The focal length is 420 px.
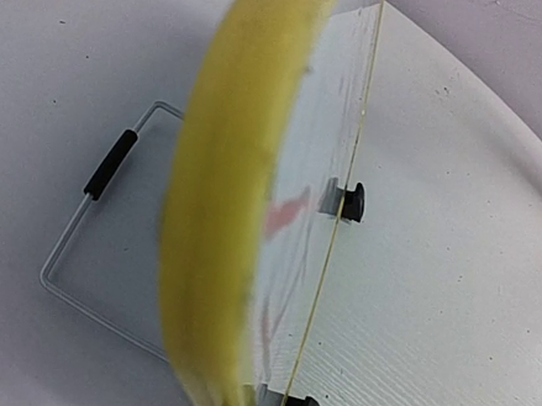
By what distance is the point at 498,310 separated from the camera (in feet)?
1.10

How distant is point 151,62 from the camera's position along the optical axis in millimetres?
324

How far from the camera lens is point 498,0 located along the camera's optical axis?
1.749 feet

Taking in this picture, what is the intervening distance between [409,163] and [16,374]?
0.36 meters

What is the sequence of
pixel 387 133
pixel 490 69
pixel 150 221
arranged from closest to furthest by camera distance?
pixel 150 221
pixel 387 133
pixel 490 69

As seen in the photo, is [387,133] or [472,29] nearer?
[387,133]

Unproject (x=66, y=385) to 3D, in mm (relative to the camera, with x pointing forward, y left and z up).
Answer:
(180, 102, -91)

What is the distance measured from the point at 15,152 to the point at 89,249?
3.38 inches

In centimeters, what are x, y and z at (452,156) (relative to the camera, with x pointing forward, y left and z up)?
(43.0, -19.8, 5.2)

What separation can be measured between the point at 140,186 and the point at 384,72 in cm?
33.2

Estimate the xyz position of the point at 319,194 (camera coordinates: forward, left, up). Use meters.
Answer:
(0.325, -0.037, 0.007)

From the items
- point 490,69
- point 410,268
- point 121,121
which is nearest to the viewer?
point 121,121

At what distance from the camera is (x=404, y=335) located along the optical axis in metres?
0.28

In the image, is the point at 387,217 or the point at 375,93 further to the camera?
the point at 375,93

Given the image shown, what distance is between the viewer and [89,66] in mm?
297

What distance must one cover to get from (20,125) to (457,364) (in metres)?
0.36

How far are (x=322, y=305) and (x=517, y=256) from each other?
260 millimetres

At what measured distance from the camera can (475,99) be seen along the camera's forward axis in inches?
21.47

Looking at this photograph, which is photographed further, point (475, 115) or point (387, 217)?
point (475, 115)

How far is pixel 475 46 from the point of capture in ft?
1.96

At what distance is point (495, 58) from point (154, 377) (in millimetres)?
661

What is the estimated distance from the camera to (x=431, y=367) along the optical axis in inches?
10.78

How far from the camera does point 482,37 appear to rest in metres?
0.58
